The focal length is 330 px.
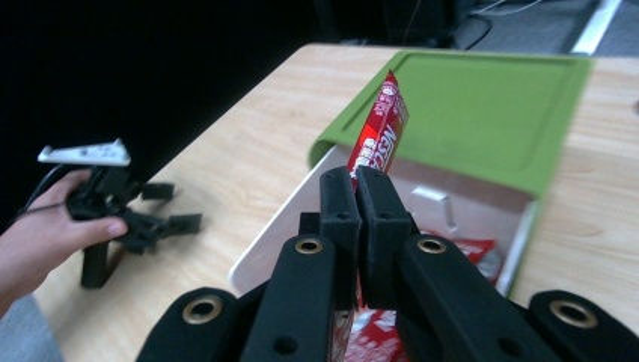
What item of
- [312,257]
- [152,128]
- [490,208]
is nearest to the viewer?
[312,257]

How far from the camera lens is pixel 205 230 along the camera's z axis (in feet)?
1.293

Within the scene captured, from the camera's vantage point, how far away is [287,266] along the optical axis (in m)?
0.065

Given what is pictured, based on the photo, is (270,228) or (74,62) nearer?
(270,228)

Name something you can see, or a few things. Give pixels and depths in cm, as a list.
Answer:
- green lid (490, 106): 21.0 cm

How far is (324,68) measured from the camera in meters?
0.571

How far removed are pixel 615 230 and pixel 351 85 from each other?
36.4 cm

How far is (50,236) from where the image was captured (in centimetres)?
30.2

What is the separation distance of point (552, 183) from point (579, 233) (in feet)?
0.177

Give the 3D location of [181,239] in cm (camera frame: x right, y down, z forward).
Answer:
(-16.7, 7.1, 39.6)

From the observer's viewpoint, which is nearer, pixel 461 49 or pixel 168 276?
pixel 168 276

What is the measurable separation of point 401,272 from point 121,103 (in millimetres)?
1001

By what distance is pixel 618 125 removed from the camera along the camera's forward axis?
1.038 ft

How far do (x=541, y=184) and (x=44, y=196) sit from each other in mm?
413

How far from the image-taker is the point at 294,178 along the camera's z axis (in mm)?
407

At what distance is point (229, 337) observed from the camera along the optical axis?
2.08 inches

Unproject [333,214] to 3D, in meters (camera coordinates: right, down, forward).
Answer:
(0.004, 0.008, 0.081)

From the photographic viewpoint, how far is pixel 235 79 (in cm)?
116.3
